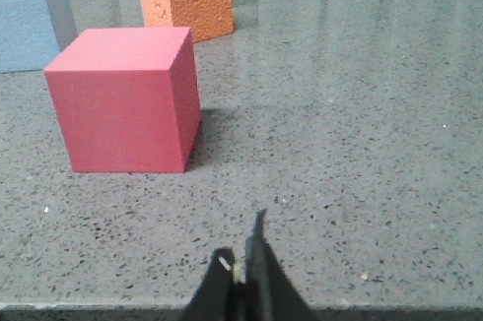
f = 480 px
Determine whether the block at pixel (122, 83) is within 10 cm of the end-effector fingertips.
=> no
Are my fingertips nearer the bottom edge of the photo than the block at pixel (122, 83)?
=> yes
